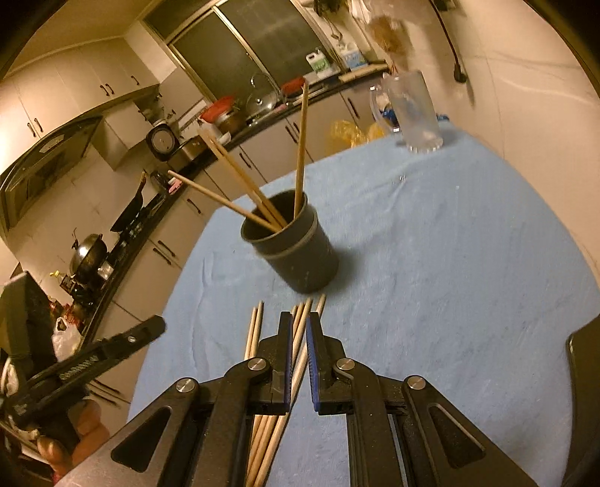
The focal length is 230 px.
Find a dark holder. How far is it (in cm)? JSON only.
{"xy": [299, 252], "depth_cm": 23.3}
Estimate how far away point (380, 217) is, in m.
0.300
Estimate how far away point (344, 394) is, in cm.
6.7
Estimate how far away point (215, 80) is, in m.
1.493
